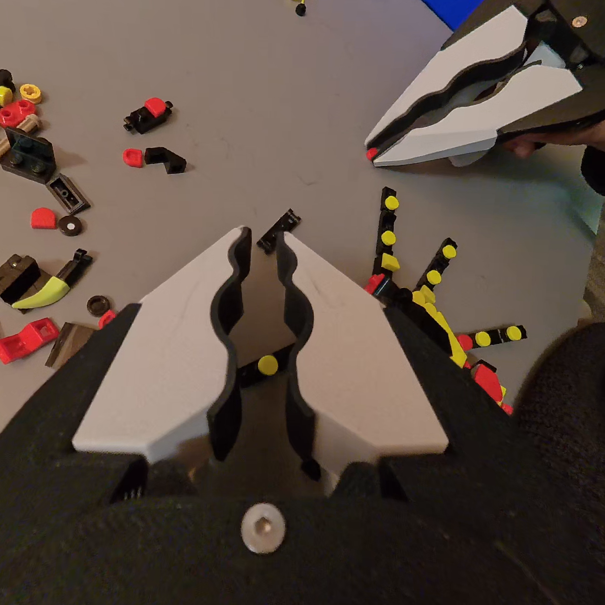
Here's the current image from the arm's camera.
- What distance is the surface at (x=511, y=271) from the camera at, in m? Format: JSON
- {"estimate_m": 0.264}
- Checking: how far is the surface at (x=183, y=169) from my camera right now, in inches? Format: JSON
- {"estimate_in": 6.6}
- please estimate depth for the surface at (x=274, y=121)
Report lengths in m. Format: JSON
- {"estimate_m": 0.205}
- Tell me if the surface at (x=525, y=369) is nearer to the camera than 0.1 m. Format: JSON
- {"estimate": false}
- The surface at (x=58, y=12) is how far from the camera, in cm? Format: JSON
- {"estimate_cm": 16.0}
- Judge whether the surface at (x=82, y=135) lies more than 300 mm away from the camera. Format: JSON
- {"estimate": false}
